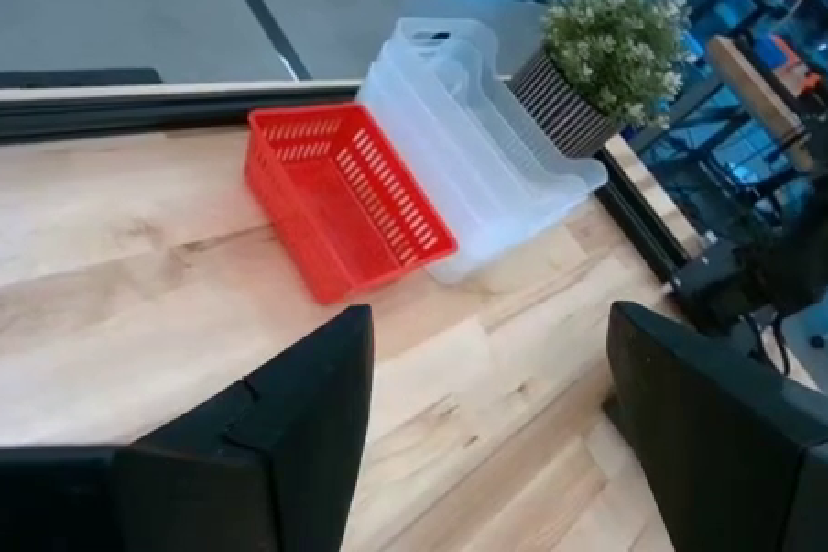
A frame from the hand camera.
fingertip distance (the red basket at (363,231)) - 39.6 cm
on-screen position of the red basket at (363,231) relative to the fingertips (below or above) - above
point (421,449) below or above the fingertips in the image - below
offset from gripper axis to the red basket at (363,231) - left by 7.3 cm / down by 11.8 cm
